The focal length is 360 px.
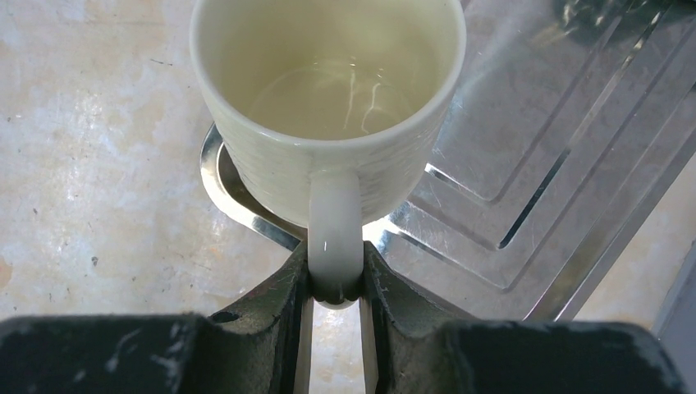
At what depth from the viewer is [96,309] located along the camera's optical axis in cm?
22.4

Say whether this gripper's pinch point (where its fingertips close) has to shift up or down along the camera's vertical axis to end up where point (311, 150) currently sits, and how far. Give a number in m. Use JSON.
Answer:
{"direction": "up", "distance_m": 0.035}

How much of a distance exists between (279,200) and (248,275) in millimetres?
104

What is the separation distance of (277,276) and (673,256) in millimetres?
287

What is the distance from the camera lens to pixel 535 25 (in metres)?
0.212

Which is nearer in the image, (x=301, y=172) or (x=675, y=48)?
(x=301, y=172)

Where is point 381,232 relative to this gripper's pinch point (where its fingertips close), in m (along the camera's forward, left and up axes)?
(0.078, -0.025, -0.001)

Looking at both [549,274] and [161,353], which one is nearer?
[161,353]

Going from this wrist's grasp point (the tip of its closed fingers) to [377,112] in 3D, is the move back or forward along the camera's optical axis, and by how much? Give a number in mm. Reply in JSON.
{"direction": "forward", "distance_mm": 21}

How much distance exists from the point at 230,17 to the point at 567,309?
269 millimetres

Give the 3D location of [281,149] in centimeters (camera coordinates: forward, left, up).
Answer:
(10.8, 2.0, 1.5)

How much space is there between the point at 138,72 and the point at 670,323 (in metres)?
0.388

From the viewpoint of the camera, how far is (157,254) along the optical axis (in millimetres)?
221

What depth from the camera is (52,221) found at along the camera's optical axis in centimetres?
21.3

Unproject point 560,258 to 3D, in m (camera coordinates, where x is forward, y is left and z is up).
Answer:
(0.239, -0.144, -0.040)

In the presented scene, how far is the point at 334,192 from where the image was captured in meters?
0.116

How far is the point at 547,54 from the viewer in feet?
0.708

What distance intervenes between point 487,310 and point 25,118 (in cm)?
31.0

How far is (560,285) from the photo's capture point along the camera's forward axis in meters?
0.242

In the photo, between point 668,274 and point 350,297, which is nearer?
point 350,297

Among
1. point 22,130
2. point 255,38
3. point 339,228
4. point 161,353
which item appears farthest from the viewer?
point 22,130

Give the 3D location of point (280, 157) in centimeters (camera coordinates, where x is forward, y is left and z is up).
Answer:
(11.2, 2.2, 1.3)

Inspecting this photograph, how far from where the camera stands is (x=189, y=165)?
0.213 meters

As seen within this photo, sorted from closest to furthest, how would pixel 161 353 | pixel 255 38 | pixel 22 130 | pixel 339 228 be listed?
pixel 161 353 < pixel 339 228 < pixel 255 38 < pixel 22 130

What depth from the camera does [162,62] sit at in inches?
7.96

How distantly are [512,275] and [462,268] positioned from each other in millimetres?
36

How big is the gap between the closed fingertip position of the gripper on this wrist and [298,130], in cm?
6.1
